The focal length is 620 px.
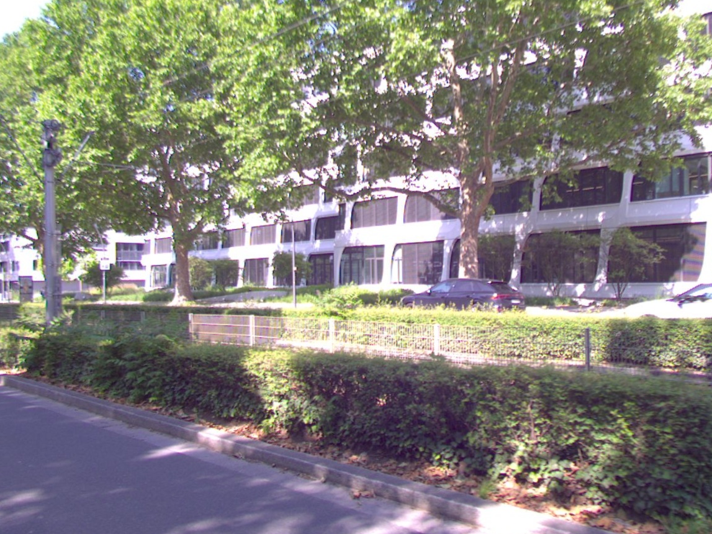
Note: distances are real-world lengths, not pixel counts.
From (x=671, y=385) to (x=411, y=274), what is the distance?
36.8 meters

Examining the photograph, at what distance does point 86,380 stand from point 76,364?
53 centimetres

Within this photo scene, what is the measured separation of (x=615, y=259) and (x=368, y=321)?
67.2ft

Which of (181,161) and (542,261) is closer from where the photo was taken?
(542,261)

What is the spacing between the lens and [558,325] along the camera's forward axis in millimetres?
11378

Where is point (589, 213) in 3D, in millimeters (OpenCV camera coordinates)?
(13703, -3037, 35327)

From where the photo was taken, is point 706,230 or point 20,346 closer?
point 20,346

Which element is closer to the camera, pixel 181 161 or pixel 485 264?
pixel 485 264

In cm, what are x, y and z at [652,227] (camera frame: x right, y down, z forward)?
(1627, -210, 3278)

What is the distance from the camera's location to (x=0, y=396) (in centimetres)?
1003

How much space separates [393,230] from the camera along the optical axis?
154 ft

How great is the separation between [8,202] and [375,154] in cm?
4150

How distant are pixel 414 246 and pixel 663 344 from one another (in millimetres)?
35432

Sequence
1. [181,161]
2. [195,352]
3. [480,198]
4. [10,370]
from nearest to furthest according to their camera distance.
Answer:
[195,352] → [10,370] → [480,198] → [181,161]

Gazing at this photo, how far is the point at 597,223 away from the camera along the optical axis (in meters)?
34.8

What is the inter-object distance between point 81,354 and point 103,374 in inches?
16.3

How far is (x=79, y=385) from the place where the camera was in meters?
9.86

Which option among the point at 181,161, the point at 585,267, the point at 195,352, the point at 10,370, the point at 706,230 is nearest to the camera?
the point at 195,352

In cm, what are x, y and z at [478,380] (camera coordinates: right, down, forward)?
(205, 183, 1007)

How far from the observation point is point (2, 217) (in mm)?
58134

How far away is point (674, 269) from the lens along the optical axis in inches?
1258

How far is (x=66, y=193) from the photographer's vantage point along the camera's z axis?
44210 millimetres

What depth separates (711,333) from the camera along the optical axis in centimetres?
944
